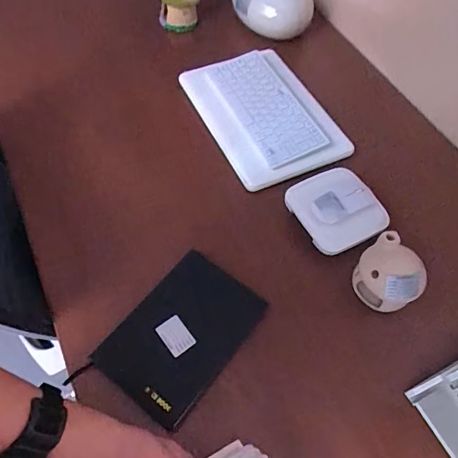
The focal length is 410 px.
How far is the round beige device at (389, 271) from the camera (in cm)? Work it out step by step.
Edge pixels: (369, 246), (416, 299)
Real size ≈ 10.3 cm
Size in pixels = √((416 - 369)² + (299 - 246)²) = 71 px
Distance from the camera = focal length × real size / size in pixels = 410 × 10.3 / 71 = 59.5 cm
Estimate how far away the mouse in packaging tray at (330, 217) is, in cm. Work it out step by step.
Edge pixels: (313, 176), (362, 243)
Real size ≈ 13.3 cm
Size in pixels = √((362 - 313)² + (243 - 176)²) = 83 px
Distance from the camera = focal length × real size / size in pixels = 410 × 13.3 / 83 = 65.7 cm
